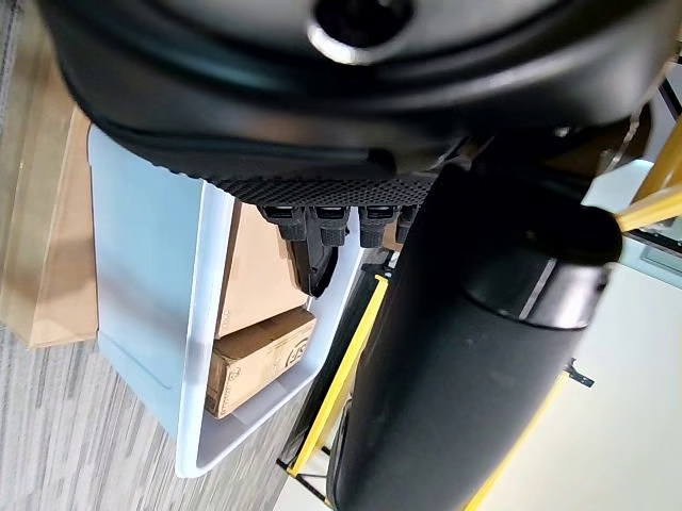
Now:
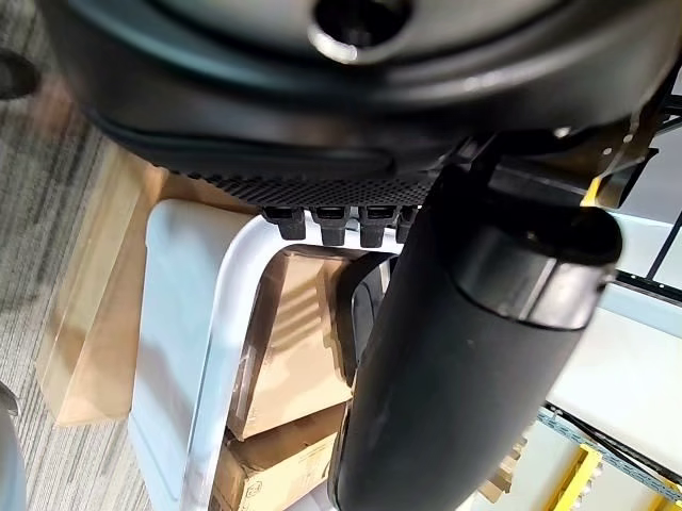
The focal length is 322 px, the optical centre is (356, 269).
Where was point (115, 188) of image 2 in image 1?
[42, 105]
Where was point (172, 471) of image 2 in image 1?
[161, 364]
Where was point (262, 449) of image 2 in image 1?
[236, 344]
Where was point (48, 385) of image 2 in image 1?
[8, 314]
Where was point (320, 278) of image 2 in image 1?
hidden
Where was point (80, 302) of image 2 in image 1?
[25, 228]
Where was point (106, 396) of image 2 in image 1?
[73, 316]
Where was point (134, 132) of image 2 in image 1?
on the gripper
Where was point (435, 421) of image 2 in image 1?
on the gripper
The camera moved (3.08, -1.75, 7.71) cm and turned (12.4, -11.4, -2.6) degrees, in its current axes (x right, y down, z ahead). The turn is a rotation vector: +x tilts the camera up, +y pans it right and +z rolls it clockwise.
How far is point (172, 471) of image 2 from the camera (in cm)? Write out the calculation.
In image 1: (161, 364)
Lens distortion: small
Without the rotation = (161, 364) rotated by (-12.4, 11.4, 2.6) degrees = (223, 425)
Disparity in x = 223 − 172 = 51 px
Pixels from centre = 223 − 356 = -133 px
Depth = (focal length × move right − pixels from centre × move ahead) ÷ disparity = (322 × 3.08 − (-133) × 7.71) ÷ 51 = (991.76 − (-1025.43)) ÷ 51 = 2017.19 ÷ 51 = 39.6 cm
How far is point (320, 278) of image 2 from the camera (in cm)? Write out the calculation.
In image 1: hidden, so can't triangulate
Depth by eye ≈ 44.0 cm
